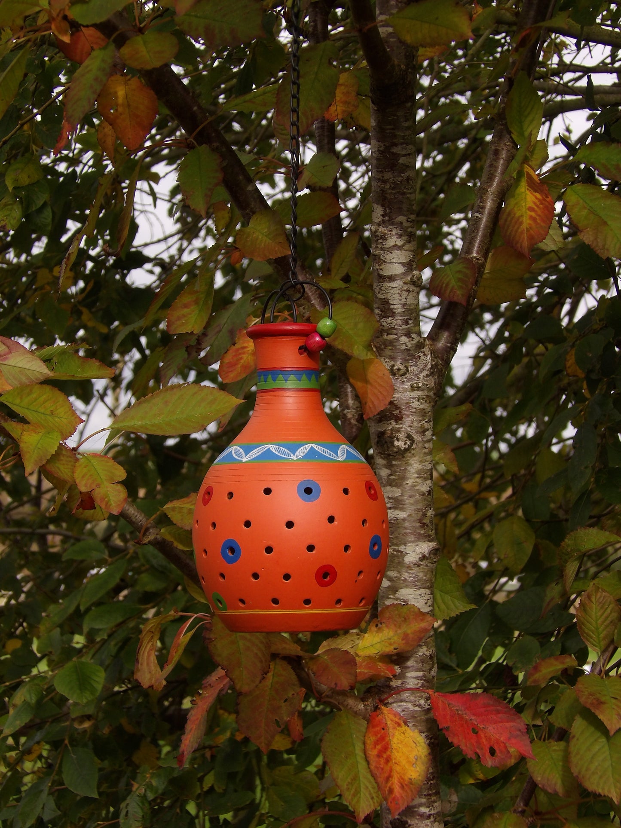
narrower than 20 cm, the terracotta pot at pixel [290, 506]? yep
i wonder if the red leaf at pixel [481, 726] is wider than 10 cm nope
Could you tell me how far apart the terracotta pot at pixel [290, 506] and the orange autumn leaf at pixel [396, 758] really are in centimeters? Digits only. 23.0
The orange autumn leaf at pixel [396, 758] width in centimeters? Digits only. 5.0
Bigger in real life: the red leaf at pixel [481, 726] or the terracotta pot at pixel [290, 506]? terracotta pot
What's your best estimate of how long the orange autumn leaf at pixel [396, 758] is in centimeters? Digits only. 8.3
